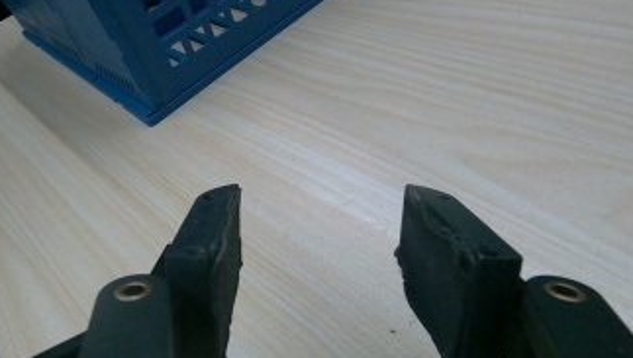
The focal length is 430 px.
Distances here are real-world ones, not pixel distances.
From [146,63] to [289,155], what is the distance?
10.2 centimetres

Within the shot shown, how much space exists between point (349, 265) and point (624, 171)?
117 mm

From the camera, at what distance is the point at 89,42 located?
0.259 m

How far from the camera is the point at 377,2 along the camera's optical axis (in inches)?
12.01

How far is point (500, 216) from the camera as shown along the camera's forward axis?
177mm

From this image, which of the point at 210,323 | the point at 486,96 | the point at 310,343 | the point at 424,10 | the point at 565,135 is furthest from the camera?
the point at 424,10

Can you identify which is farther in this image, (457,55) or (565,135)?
(457,55)

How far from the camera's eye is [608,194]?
0.576 ft

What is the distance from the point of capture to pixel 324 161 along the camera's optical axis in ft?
0.701

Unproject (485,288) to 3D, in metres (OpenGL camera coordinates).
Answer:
(0.027, -0.018, -0.071)

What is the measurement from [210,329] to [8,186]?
0.243 m

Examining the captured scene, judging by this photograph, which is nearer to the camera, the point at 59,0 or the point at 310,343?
the point at 310,343

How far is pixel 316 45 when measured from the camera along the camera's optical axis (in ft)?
0.930

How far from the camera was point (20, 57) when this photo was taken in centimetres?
36.2

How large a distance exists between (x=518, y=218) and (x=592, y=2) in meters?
0.165

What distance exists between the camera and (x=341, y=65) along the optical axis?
0.867 feet

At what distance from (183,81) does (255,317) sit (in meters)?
0.164

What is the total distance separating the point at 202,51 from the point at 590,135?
0.213m

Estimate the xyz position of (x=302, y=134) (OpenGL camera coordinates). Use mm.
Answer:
(-8, 24, -230)

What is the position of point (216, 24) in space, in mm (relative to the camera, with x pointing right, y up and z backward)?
(-71, 109, -298)

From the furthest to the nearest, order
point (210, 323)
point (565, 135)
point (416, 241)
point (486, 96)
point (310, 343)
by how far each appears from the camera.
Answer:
point (486, 96), point (565, 135), point (310, 343), point (416, 241), point (210, 323)

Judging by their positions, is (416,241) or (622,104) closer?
(416,241)

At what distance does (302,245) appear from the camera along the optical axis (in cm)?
18.3
